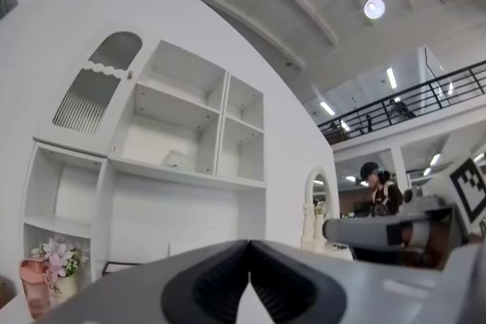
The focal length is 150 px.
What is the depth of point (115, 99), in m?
0.419
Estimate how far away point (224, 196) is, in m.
0.885
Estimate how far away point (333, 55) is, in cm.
379.7
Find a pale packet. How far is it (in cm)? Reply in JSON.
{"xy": [173, 159], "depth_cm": 57.7}
